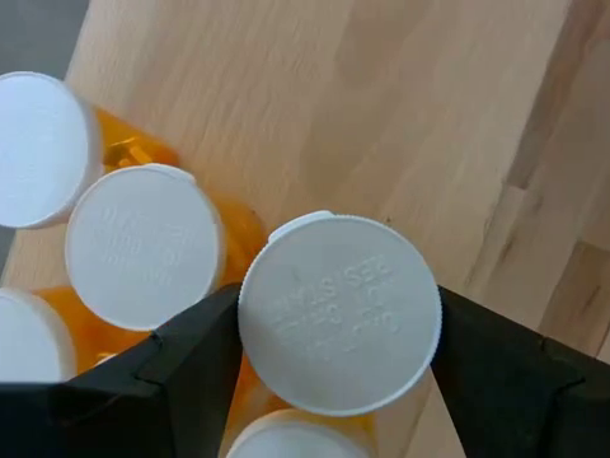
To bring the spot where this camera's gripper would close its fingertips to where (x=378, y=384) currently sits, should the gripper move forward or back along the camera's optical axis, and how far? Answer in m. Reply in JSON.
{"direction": "back", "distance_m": 0.027}

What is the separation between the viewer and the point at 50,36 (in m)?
1.195

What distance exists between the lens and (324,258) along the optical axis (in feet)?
0.275

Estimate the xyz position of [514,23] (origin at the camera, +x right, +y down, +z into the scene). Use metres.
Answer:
(0.082, -0.080, 0.160)

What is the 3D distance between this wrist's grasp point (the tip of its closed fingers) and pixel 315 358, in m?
0.028

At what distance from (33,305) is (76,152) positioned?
4.5 cm

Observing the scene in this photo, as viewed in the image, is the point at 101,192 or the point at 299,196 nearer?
the point at 101,192

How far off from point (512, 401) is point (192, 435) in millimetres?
53

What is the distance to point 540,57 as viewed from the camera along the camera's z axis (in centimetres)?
16.0

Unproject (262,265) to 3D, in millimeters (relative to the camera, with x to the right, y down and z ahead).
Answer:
(-9, 8, 86)

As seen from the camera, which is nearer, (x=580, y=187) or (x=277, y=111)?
(x=277, y=111)

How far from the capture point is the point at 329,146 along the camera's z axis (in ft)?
0.555

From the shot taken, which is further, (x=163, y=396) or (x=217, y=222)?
(x=217, y=222)

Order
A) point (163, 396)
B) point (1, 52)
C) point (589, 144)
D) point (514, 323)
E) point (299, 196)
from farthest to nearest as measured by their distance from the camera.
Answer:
point (1, 52) > point (589, 144) > point (299, 196) > point (514, 323) > point (163, 396)

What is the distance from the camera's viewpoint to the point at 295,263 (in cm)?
8.4

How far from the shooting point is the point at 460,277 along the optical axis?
16.1 cm

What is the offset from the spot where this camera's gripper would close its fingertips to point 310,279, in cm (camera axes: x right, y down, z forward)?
(-0.9, -1.0, -2.5)

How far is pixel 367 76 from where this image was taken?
16.8cm

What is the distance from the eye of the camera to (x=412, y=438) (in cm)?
16.8

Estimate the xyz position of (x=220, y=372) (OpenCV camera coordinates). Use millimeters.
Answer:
(-17, 28, 80)

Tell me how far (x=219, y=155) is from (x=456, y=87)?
3.98 inches

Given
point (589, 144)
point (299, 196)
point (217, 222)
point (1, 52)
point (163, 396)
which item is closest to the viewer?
point (163, 396)

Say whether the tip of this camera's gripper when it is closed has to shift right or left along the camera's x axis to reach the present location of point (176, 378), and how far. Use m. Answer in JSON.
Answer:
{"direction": "left", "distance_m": 0.029}

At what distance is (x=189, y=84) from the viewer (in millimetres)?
178

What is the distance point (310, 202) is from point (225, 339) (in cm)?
9.4

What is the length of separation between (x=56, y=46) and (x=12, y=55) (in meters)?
0.149

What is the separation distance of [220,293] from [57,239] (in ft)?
0.432
